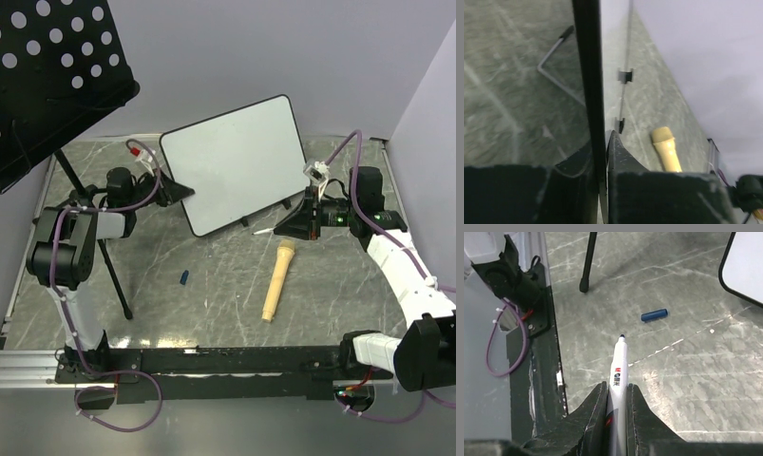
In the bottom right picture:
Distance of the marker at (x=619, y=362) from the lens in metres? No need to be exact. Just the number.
0.16
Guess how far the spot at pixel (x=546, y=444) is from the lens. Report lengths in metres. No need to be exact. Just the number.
0.07
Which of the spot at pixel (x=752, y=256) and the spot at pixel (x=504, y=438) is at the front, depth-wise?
spot at pixel (x=752, y=256)
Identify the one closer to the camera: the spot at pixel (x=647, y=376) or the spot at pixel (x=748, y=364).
spot at pixel (x=748, y=364)
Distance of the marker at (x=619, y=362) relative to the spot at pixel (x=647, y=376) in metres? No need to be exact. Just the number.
0.27
